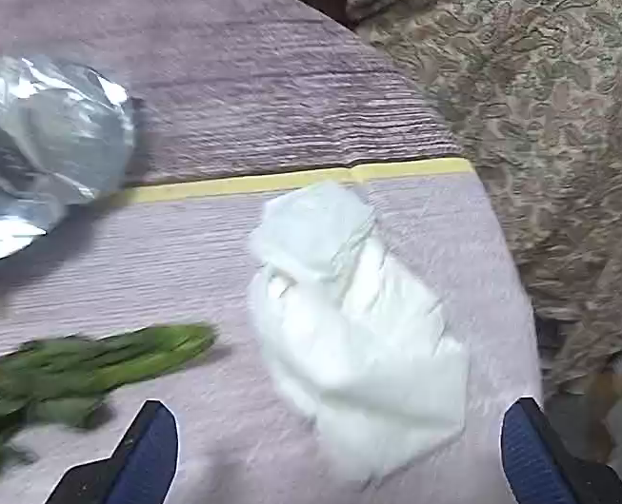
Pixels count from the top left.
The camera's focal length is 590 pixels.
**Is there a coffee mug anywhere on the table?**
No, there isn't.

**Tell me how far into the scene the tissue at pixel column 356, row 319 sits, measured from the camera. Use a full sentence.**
From the viewpoint of this photo, the tissue at pixel column 356, row 319 is 16.4 cm away.

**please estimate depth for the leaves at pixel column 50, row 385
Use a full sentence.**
The leaves at pixel column 50, row 385 are at a depth of 15.3 cm.

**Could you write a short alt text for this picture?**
A crumpled white tissue, some leafy greens and a shiny silver foil item lie on a table between two dark gripper fingers.

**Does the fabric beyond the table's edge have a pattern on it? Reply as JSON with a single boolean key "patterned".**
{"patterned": true}

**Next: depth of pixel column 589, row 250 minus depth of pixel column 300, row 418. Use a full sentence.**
Pixel column 589, row 250 sits deeper in the scene than pixel column 300, row 418, by 56.7 cm.

